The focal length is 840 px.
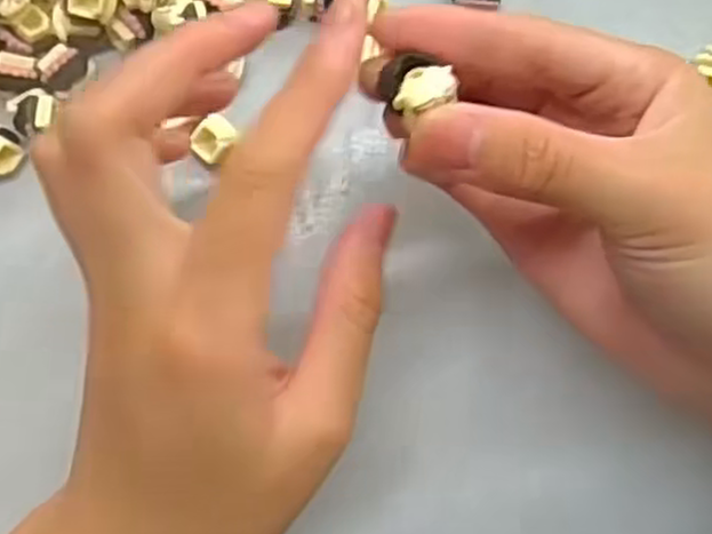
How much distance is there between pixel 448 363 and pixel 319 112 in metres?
0.11

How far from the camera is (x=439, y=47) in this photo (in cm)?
19.1

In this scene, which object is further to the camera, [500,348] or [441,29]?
[500,348]

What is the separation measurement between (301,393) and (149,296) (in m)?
0.04

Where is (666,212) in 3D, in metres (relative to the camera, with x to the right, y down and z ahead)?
(0.071, -0.012, 0.185)

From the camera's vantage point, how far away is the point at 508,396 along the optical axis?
26.6 centimetres

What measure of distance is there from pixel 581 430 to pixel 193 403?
0.422ft

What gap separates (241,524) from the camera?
210mm

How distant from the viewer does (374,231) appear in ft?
0.71

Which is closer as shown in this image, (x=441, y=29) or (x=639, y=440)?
(x=441, y=29)

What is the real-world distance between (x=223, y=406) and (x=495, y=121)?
88 mm

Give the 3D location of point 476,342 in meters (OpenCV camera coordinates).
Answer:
(0.039, 0.024, 0.267)

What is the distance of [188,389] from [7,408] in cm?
11.4

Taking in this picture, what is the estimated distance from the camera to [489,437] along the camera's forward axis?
26.7cm

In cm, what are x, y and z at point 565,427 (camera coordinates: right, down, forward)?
(6.6, 5.0, 26.3)

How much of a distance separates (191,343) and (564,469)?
0.13 meters

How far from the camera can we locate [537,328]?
0.26m

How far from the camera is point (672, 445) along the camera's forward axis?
251 mm

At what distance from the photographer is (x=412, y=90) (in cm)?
18.5

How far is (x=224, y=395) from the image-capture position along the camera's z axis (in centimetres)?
19.3
